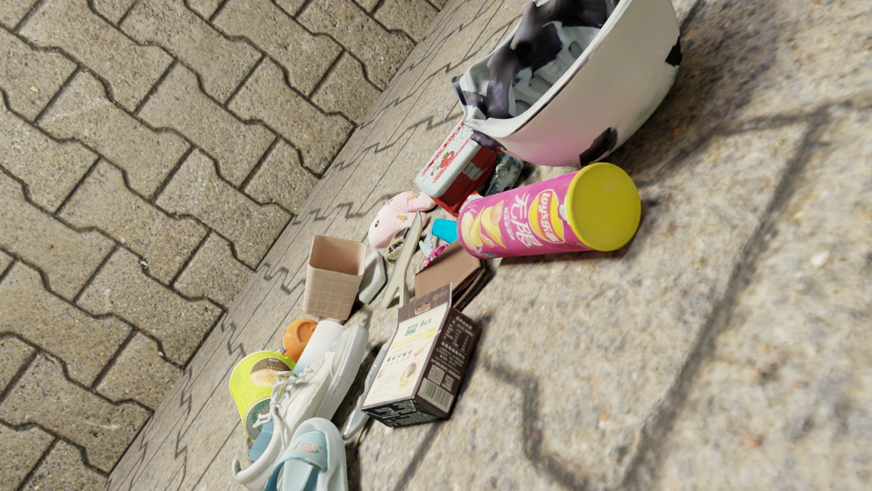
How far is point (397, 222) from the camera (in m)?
1.044
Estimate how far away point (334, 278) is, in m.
0.996
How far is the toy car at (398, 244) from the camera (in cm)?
99.7
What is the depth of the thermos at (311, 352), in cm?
87.2
